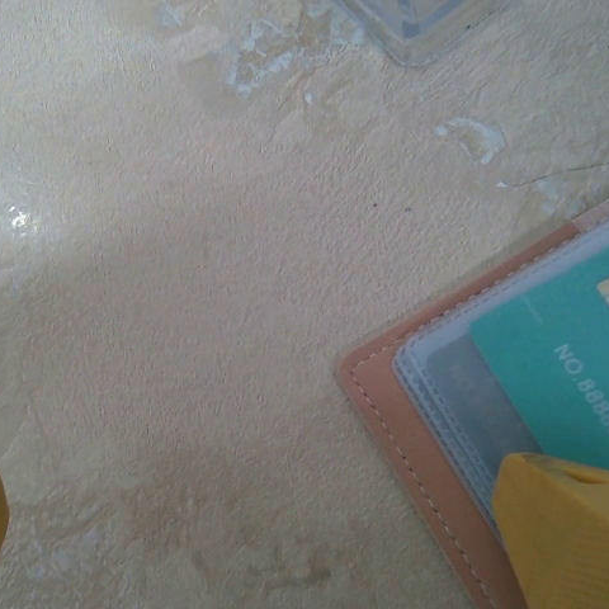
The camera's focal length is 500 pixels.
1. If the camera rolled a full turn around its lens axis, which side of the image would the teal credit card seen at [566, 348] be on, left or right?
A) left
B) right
B) right
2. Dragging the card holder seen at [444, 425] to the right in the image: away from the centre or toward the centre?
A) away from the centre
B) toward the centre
A) away from the centre
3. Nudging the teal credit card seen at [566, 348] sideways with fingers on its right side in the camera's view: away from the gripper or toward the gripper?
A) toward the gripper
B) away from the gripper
A) toward the gripper
